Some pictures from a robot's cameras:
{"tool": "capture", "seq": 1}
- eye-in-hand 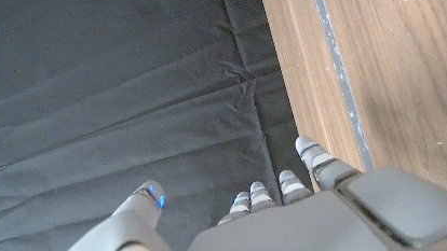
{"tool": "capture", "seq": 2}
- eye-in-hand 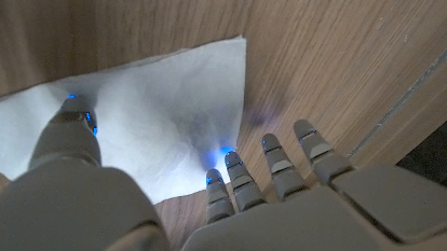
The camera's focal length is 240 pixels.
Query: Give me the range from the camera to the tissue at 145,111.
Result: 0.158 m
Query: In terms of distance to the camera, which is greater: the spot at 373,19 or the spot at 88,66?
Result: The spot at 373,19
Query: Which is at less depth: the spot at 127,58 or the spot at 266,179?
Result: The spot at 127,58
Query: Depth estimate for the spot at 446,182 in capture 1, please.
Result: 0.143 m
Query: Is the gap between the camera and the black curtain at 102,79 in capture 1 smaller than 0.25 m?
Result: No
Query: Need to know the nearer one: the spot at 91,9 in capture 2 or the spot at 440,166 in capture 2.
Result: The spot at 91,9 in capture 2
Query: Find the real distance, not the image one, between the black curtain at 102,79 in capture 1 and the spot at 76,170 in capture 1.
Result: 0.205 m
